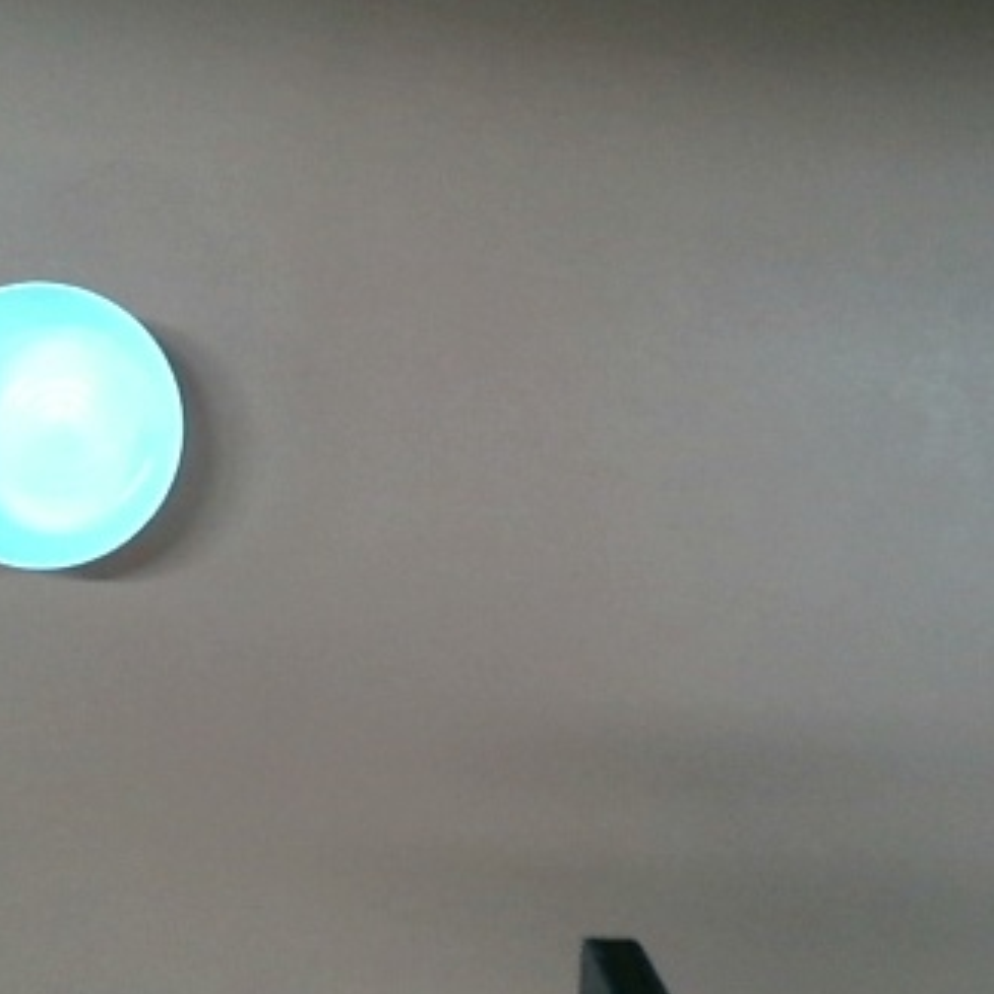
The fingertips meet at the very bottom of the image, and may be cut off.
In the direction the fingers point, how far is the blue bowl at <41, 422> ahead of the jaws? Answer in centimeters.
Approximately 37.8 cm
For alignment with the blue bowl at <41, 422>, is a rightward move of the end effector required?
No
